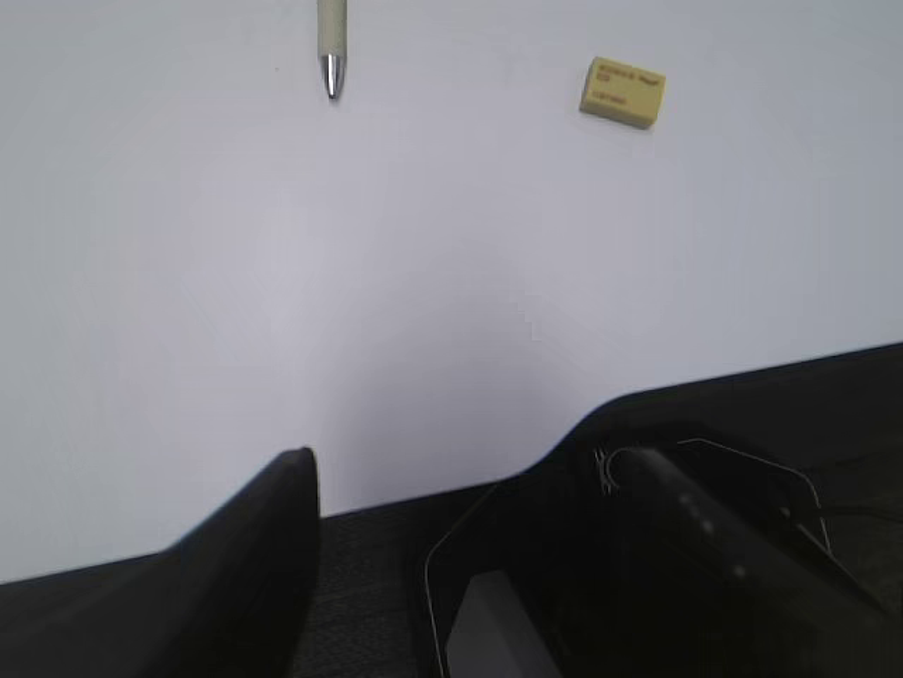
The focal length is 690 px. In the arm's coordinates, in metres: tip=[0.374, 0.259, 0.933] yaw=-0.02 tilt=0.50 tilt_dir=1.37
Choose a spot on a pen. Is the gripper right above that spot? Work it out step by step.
Pen: at (330, 43)
Going straight down, the gripper lands at: (420, 441)
Offset right in the image ≈ -0.039 m
Offset up in the image ≈ 0.163 m
Image right, in the arm's axes = (cos(yaw), sin(yaw)) = (cos(-0.02), sin(-0.02)) = (1.000, -0.020)
Image up, in the arm's axes = (-sin(yaw), cos(yaw)) = (0.020, 1.000)
Move = offset right · image right + offset up · image up = -0.039 · (1.000, -0.020) + 0.163 · (0.020, 1.000) = (-0.036, 0.164) m
Goal = tip + move = (0.374, 0.259) + (-0.036, 0.164) = (0.338, 0.423) m
Distance to move = √((-0.036)² + 0.164²) = 0.168 m
Lined up (within 0.02 m)? 0.168 ≥ 0.02, so no
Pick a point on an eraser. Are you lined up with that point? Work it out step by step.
Eraser: at (621, 91)
Going straight down, the gripper lands at: (420, 441)
Offset right in the image ≈ 0.083 m
Offset up in the image ≈ 0.148 m
Image right, in the arm's axes = (cos(yaw), sin(yaw)) = (cos(-0.02), sin(-0.02)) = (1.000, -0.020)
Image up, in the arm's axes = (-sin(yaw), cos(yaw)) = (0.020, 1.000)
Move = offset right · image right + offset up · image up = 0.083 · (1.000, -0.020) + 0.148 · (0.020, 1.000) = (0.086, 0.146) m
Goal = tip + move = (0.374, 0.259) + (0.086, 0.146) = (0.460, 0.405) m
Distance to move = √(0.086² + 0.146²) = 0.169 m
Lined up (within 0.02 m)? 0.169 ≥ 0.02, so no
